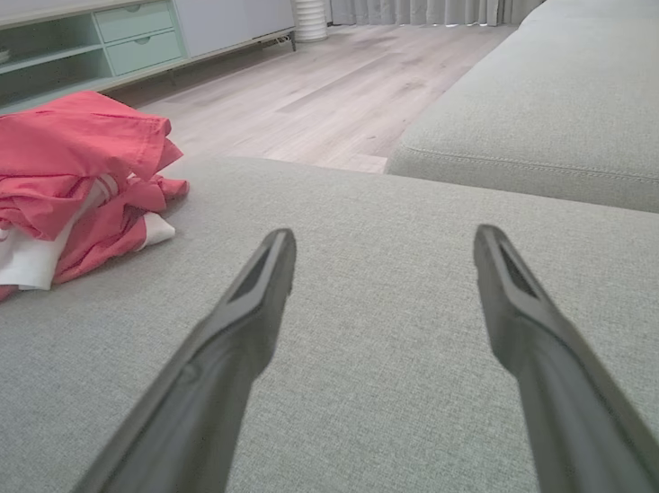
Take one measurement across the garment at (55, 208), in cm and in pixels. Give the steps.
Actual span ≈ 14.5 cm
Endpoints: (24, 112), (77, 276)
Span in the image = √((77 − 24)² + (276 − 112)²) = 172 px
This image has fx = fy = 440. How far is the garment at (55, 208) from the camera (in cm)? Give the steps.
Depth = focal length × actual span ÷ span in the image = 440 × 14.5 ÷ 172 = 37.1 cm
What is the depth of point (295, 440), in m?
0.230
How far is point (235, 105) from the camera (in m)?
2.133
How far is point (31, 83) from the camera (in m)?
1.952
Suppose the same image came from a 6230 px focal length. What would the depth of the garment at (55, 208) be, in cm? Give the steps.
Depth = focal length × actual span ÷ span in the image = 6230 × 14.5 ÷ 172 = 525.2 cm
